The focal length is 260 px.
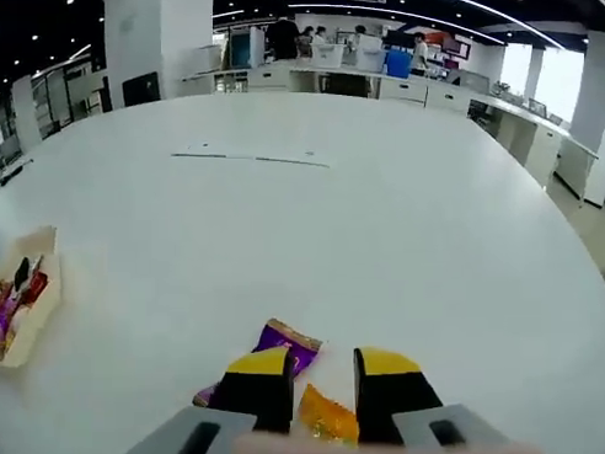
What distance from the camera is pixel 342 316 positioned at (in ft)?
0.598

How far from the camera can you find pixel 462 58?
3.397 meters

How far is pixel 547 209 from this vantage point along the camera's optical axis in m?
0.299

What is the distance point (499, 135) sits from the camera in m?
2.205

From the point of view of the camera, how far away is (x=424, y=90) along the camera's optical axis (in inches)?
69.26

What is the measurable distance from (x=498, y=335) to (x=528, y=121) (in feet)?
8.953

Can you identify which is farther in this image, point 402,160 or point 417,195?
point 402,160

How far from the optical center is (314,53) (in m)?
1.868

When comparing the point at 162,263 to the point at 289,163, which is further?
the point at 289,163

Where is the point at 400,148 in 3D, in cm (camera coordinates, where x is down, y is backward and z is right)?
(-14.7, -44.2, 17.8)

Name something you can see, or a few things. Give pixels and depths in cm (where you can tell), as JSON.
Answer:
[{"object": "purple packet", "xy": [288, 340], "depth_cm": 15.9}, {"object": "orange snack packet", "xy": [326, 415]}]

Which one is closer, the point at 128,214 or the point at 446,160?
the point at 128,214

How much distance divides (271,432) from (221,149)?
440 millimetres

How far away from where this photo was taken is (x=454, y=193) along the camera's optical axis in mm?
321

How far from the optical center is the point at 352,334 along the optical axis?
0.560 ft

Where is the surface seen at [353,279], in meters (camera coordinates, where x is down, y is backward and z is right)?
(0.044, -0.209, 0.042)

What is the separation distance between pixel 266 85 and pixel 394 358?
2417 millimetres

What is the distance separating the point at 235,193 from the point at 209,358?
210mm
